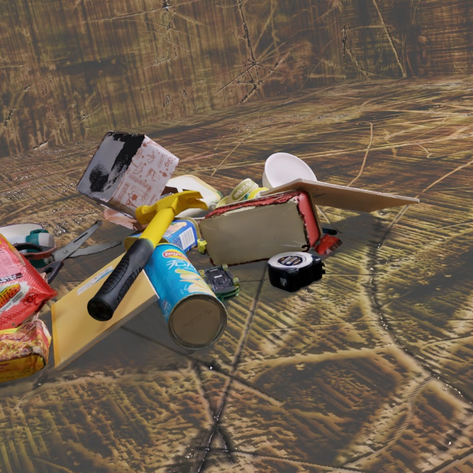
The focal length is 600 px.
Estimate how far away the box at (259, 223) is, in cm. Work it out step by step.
Opposite edges: (201, 235), (313, 210)
Actual span across the line of sight ≈ 17.0 cm
Span in the image = √((313 − 201)² + (235 − 210)²) = 115 px
Depth = focal length × actual span / span in the image = 600 × 17.0 / 115 = 88.7 cm
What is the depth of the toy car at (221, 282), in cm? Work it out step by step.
Opposite edges: (211, 267), (234, 296)
Actual span across the line of sight ≈ 4.9 cm
Span in the image = √((234 − 211)² + (296 − 267)²) = 37 px
Depth = focal length × actual span / span in the image = 600 × 4.9 / 37 = 79.5 cm
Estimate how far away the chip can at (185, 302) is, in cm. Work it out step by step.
Opposite edges: (151, 255), (216, 340)
Actual span across the line of sight ≈ 13.6 cm
Span in the image = √((216 − 151)² + (340 − 255)²) = 107 px
Depth = focal length × actual span / span in the image = 600 × 13.6 / 107 = 76.3 cm
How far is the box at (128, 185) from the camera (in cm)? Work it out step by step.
Opposite edges: (103, 137), (180, 191)
Actual span across the line of sight ≈ 16.5 cm
Span in the image = √((180 − 103)² + (191 − 137)²) = 94 px
Depth = focal length × actual span / span in the image = 600 × 16.5 / 94 = 105.3 cm
